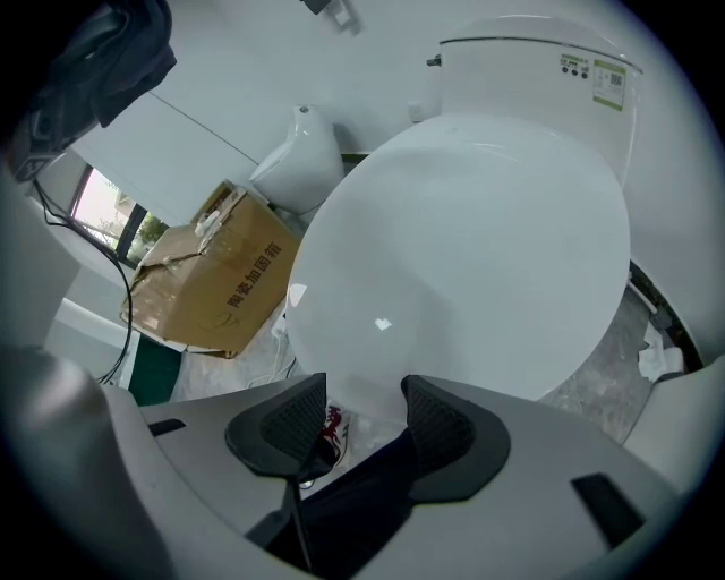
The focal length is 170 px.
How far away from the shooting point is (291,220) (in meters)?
1.211

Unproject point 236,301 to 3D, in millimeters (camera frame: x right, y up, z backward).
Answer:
(-561, -43, -631)

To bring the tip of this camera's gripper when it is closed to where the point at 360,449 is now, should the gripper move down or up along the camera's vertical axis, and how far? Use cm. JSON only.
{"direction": "down", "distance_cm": 45.6}

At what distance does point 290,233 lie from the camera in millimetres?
714

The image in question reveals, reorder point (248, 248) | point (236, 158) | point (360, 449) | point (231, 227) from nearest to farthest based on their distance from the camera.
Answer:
1. point (360, 449)
2. point (231, 227)
3. point (248, 248)
4. point (236, 158)

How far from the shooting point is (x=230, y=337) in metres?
0.674

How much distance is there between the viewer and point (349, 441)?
1.486 ft

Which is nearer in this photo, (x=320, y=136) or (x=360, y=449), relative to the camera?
(x=360, y=449)

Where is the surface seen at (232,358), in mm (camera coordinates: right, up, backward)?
(-744, -371, -772)

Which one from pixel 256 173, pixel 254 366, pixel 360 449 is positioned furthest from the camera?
pixel 256 173

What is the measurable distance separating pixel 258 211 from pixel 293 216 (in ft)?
2.462

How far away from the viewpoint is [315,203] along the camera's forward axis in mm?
1112

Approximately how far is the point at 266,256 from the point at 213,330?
414 mm

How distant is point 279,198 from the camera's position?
38.78 inches

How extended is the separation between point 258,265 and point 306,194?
2.186 feet

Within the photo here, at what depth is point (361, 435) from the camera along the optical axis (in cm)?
45.8

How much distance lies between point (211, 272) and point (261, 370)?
479mm

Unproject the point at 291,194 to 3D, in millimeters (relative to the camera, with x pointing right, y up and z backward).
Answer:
(-489, 640, -975)

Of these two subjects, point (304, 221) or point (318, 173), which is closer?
point (318, 173)

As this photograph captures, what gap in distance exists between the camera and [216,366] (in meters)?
0.836

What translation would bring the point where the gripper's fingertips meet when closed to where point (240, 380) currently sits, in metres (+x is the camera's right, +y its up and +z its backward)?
(-0.642, -0.403, -0.599)

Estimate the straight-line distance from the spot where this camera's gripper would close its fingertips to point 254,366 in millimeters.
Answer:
857

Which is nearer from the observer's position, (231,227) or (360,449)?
(360,449)

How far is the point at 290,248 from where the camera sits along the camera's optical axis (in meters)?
0.713

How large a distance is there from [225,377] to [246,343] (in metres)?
0.303

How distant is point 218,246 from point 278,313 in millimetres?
403
